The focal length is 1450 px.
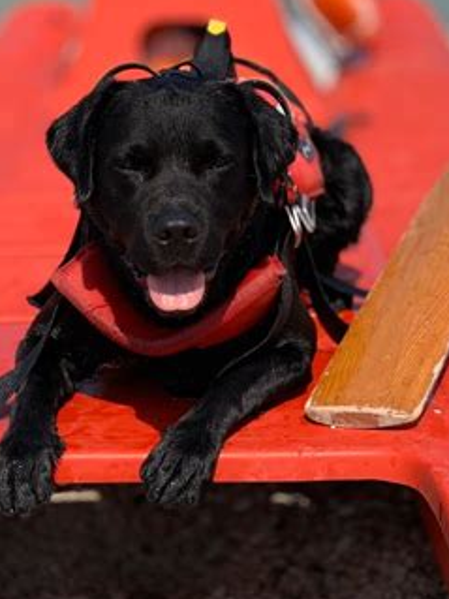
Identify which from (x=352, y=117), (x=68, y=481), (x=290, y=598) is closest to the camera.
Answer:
(x=68, y=481)

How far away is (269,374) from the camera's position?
9.28ft

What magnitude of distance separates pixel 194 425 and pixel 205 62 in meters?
0.84

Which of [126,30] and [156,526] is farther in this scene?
[126,30]

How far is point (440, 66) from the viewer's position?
6034 mm

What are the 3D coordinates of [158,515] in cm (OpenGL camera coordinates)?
(-17, -55, -369)

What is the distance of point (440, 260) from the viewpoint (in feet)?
10.8

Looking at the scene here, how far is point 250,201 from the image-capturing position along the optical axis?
2.77 metres

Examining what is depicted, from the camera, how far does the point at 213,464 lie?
8.68ft

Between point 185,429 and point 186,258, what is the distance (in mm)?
322

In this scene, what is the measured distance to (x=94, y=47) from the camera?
215 inches

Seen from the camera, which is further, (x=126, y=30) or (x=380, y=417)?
(x=126, y=30)

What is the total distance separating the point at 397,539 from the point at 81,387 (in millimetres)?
945

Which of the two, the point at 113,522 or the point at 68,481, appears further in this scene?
the point at 113,522

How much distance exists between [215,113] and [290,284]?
41 centimetres

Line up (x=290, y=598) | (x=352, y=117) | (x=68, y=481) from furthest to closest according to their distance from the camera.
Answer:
(x=352, y=117), (x=290, y=598), (x=68, y=481)

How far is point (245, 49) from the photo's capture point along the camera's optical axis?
5.34 meters

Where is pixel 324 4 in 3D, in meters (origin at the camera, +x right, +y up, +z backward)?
(0.47, 1.39, -6.80)

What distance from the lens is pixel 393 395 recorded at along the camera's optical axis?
2.83m

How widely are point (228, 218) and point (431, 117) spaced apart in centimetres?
274

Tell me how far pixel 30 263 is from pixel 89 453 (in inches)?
49.7

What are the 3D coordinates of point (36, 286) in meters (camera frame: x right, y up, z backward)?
(-0.49, 0.03, -3.73)

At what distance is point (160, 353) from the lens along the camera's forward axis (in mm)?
2814
